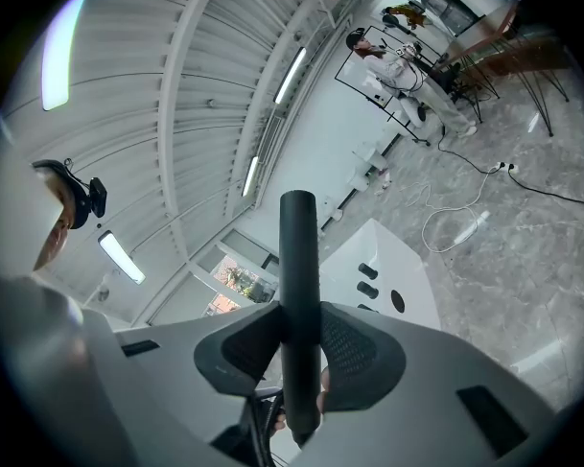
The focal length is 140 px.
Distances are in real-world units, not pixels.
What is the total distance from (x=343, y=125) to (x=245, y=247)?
13.569 ft

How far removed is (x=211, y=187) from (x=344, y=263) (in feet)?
9.312

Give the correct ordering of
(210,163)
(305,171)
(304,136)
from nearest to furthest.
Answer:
(210,163) < (304,136) < (305,171)

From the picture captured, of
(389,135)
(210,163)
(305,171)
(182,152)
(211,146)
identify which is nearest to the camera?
(182,152)

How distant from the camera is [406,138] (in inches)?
83.19

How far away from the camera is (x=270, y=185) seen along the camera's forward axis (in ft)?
14.721

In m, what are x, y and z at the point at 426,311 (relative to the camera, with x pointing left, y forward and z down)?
(-0.669, 0.507, 0.397)

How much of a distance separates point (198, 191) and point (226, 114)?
55.31 inches

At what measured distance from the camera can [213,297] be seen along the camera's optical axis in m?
2.981

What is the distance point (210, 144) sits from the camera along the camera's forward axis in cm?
193.6

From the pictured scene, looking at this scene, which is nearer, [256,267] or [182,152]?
[182,152]

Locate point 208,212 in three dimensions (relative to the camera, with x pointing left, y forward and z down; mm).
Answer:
(1921, 3083, -480)

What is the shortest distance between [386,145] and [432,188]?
250.4 cm

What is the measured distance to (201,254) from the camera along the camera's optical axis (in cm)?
323.0

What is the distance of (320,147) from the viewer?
10.953 ft

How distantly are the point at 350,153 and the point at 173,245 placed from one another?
4464 mm

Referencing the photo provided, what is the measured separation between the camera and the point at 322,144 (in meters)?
3.285

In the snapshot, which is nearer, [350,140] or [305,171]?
[350,140]

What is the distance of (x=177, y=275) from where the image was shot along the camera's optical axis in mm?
2707

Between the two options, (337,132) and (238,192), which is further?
(238,192)

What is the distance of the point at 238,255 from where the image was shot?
145.06 inches

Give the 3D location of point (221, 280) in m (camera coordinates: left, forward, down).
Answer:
(1.724, 3.304, 1.150)

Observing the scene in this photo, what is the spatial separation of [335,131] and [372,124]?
911mm
